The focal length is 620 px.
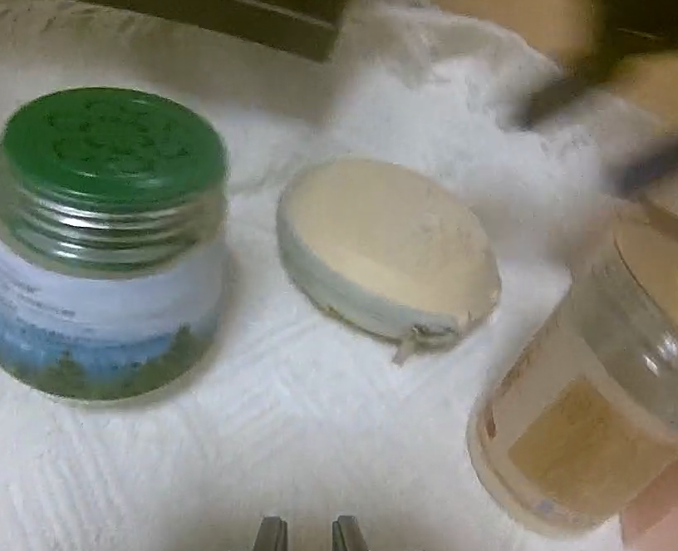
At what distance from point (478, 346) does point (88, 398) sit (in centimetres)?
16.7

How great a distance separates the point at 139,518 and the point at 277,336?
90 mm

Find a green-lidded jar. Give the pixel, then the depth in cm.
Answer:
(102, 247), 14.3 cm

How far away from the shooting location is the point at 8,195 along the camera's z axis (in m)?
0.14

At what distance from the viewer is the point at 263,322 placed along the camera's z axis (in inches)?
9.18

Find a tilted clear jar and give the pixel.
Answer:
(612,380)

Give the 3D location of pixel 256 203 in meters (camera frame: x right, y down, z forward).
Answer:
(-0.037, -0.033, 0.280)

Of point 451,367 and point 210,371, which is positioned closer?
point 210,371

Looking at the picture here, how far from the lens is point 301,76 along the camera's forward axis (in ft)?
0.98

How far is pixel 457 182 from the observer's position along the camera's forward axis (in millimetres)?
319

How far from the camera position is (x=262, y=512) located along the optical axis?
174 millimetres

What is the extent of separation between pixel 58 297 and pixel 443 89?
0.24 m

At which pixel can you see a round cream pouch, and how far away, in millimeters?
[388,260], 243 millimeters

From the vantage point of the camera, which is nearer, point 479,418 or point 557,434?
point 557,434

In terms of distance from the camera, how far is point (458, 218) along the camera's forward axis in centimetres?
27.8

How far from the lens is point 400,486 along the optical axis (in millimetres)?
197

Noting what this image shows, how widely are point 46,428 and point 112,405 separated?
0.02 metres

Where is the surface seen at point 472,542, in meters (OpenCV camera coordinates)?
(0.045, 0.087, 0.189)

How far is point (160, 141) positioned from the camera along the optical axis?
16.2cm

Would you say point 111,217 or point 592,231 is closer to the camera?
point 111,217
